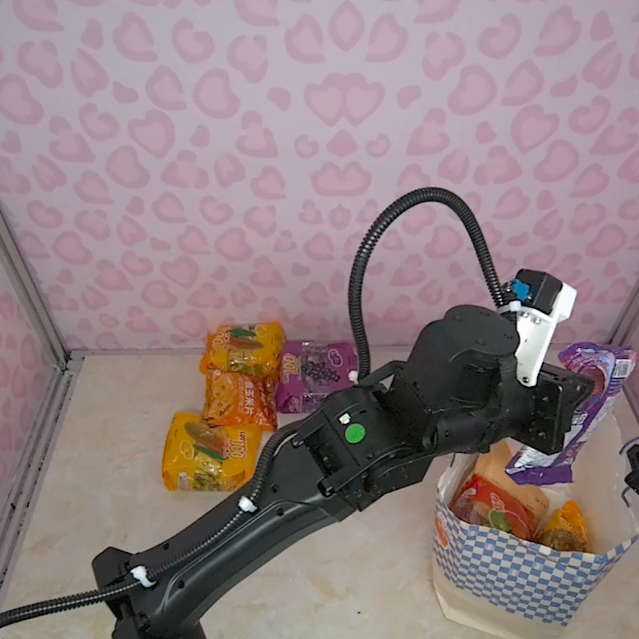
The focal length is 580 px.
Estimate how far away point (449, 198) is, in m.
0.43
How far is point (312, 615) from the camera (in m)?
0.88
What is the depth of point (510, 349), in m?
0.40
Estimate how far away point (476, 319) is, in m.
0.42
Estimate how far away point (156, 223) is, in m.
1.03
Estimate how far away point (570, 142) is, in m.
0.94
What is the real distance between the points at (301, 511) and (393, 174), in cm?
73.9
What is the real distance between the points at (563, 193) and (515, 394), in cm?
68.1
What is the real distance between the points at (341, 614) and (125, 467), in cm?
46.8
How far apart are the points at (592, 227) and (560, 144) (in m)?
0.19
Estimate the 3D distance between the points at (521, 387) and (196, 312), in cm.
82.7
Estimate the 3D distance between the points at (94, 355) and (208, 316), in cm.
26.8
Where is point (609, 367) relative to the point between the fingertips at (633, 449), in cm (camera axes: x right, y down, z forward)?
-7.6, -8.9, -9.5
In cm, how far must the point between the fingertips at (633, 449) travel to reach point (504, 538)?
18.0
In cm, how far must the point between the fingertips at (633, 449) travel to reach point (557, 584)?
18.5
